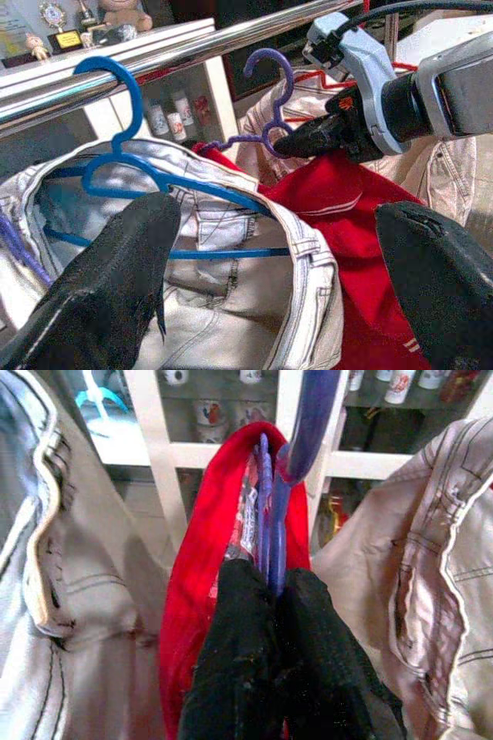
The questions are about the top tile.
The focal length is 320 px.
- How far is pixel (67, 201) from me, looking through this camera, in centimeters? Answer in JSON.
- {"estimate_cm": 26.8}
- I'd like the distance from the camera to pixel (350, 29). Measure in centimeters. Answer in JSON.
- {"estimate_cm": 23.5}
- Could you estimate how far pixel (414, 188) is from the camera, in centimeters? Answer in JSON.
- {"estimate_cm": 51.7}
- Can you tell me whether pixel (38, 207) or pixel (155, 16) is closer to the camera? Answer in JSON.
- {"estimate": "pixel (38, 207)"}
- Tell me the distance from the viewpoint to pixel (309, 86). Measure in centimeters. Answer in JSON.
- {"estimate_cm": 47.5}
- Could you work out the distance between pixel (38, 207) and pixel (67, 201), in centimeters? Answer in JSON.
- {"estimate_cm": 2.4}
